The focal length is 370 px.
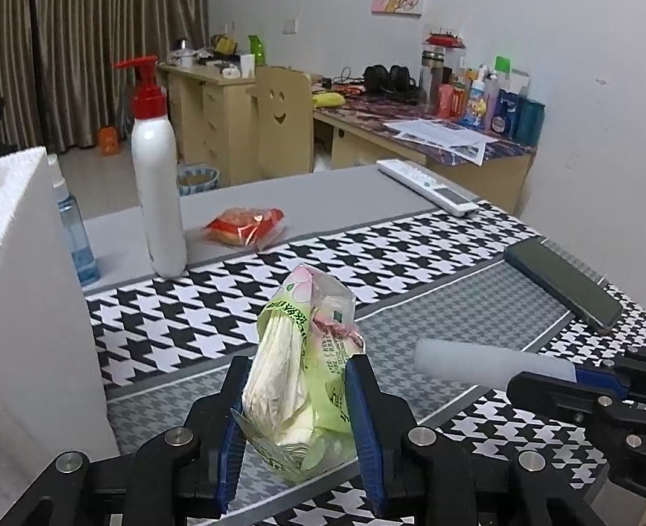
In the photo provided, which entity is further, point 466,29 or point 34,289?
point 466,29

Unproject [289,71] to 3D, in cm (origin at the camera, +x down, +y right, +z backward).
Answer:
(-58.3, -9.4, -102.3)

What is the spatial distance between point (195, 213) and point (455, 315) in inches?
12.56

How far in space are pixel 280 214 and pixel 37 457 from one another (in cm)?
35.6

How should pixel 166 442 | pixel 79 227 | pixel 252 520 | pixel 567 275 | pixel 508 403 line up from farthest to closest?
pixel 567 275
pixel 79 227
pixel 508 403
pixel 252 520
pixel 166 442

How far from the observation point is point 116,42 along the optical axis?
2634 millimetres

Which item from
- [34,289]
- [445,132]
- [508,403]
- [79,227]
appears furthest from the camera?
[445,132]

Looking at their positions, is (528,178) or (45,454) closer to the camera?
(45,454)

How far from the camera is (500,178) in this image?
972 millimetres

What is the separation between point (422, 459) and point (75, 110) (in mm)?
3830

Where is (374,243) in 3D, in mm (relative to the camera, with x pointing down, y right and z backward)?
(-22, 57, -416)

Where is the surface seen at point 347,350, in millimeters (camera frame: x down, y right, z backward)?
(31, 9, -128)

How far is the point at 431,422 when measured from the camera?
9.08 inches

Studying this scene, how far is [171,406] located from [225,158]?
177.0 cm

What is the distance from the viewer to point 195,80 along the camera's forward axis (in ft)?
6.943

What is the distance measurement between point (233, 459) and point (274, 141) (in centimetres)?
126.7

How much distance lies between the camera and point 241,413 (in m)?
0.093

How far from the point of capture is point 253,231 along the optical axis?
1.229 ft

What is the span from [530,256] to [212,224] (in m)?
0.372

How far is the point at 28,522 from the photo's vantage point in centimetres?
4.1

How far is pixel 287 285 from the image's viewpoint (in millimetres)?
133

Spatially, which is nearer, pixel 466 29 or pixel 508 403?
pixel 508 403

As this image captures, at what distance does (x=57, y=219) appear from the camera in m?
0.180
